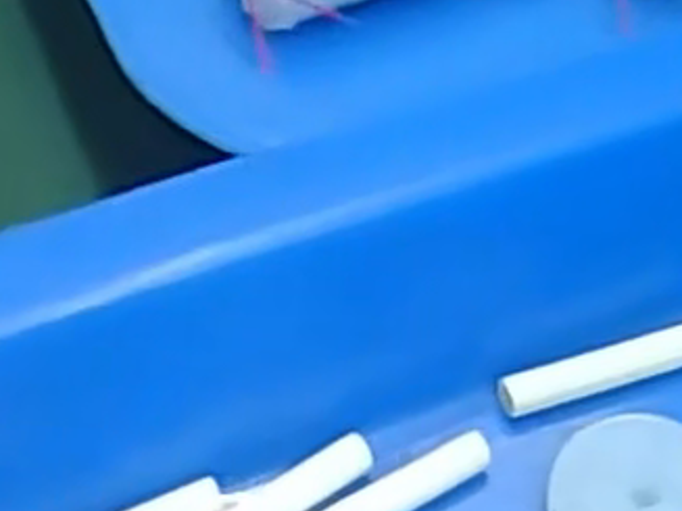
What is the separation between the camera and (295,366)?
0.594 feet

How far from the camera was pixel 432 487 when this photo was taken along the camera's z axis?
17.5 cm

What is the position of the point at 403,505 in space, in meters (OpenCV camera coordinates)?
(0.007, 0.029, 0.174)

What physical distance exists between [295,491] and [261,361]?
0.052ft

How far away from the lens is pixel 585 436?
176mm

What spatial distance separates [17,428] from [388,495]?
4.2 cm

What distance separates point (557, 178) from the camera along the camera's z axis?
177 mm

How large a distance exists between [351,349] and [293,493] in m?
0.02

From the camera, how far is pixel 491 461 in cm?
17.8

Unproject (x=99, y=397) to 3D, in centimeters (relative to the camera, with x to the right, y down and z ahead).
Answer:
(-2.7, 1.6, 17.3)

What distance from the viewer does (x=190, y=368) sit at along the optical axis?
0.581ft

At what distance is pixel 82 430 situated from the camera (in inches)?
6.82

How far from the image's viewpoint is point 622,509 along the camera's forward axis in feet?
0.56

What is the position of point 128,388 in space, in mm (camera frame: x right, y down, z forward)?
(-24, 15, 174)

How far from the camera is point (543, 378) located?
18.4cm
